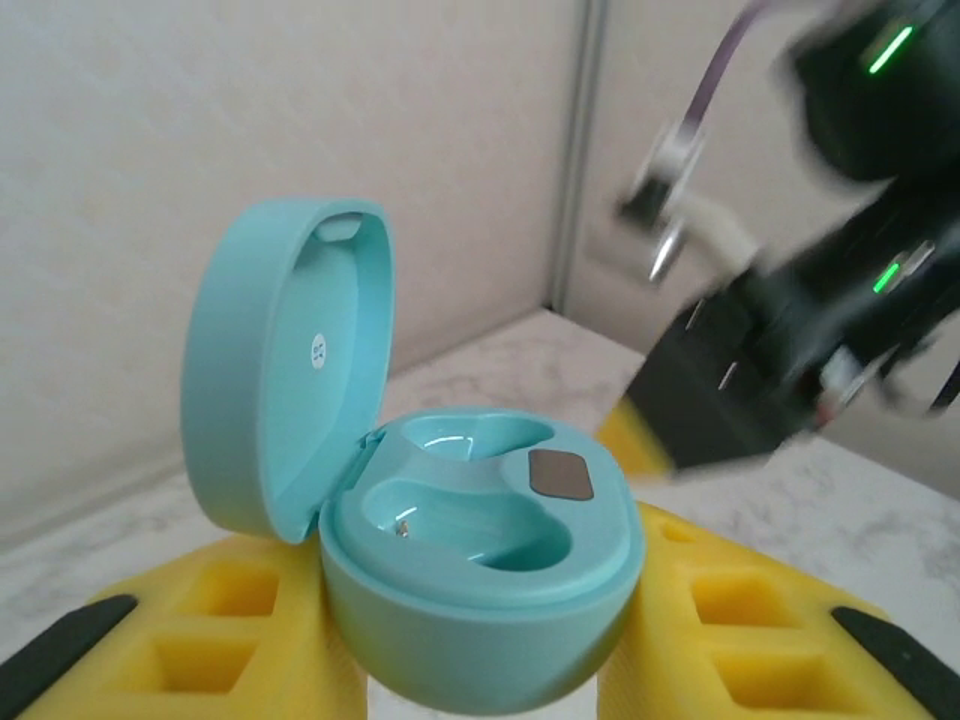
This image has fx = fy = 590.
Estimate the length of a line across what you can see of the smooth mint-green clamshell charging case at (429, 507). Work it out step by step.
Real size ≈ 5.8 cm
Edges: (208, 268), (587, 678)
Size in the image = √((587 - 208)² + (678 - 268)²) = 558 px
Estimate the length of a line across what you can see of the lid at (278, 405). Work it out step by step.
Real size ≈ 3.6 cm
Edges: (258, 534), (311, 199)
Size in the image = √((311 - 258)² + (534 - 199)²) = 339 px
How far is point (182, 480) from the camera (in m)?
0.570
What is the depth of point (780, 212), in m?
0.712
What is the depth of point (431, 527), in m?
0.074
